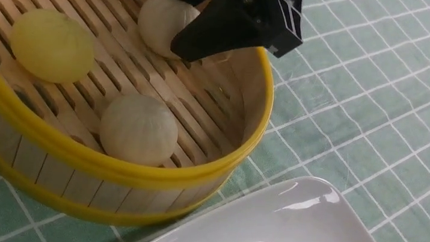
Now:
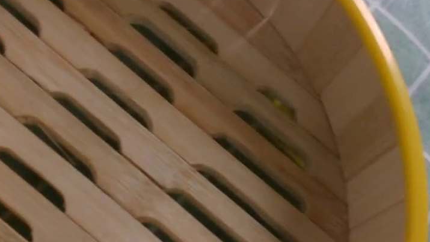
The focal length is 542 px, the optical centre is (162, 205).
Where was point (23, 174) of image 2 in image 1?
[121, 67]
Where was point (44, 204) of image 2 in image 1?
[128, 78]
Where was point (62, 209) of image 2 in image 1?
[134, 85]
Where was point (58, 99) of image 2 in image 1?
[142, 46]
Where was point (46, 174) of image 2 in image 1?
[132, 69]
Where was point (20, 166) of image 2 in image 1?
[121, 64]
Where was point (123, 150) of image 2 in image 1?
[166, 73]
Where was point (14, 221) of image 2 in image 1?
[114, 81]
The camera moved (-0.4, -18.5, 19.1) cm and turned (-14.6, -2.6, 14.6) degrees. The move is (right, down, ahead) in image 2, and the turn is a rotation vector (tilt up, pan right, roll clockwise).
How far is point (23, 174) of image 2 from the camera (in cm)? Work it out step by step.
Same point in image 1: (121, 67)
Lens distortion: small
With the camera's turn undone = (121, 67) rotated by (14.6, 2.6, -14.6) degrees = (87, -78)
Parallax in y = -78 - 174 = -252 px
Pixels from centre = -78 - 205 = -283 px
Depth = (focal length × move down - pixels from centre × move ahead) / parallax = (542 × (-18.5) - (-283) × 19.1) / (-252) = (-10027 - (-5405.3)) / (-252) = -4621.7 / (-252) = 18.3 cm
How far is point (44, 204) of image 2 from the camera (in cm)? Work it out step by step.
Same point in image 1: (128, 78)
Lens distortion: small
With the camera's turn undone = (128, 78) rotated by (14.6, 2.6, -14.6) degrees = (98, -67)
Parallax in y = -67 - 204 = -271 px
Pixels from centre = -67 - 205 = -272 px
Depth = (focal length × move down - pixels from centre × move ahead) / parallax = (542 × (-18.5) - (-272) × 19.1) / (-271) = (-10027 - (-5195.2)) / (-271) = -4831.8 / (-271) = 17.8 cm
